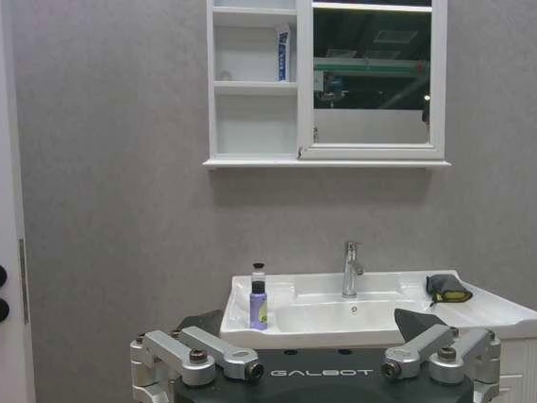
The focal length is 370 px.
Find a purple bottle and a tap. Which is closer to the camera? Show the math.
Purple bottle: at (258, 299), depth ≈ 93.6 cm
Tap: at (352, 268), depth ≈ 122.0 cm
Compare the depths: 93.6 < 122.0
Answer: purple bottle
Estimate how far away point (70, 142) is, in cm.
120.8
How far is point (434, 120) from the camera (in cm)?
119.3
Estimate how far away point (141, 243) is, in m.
1.269
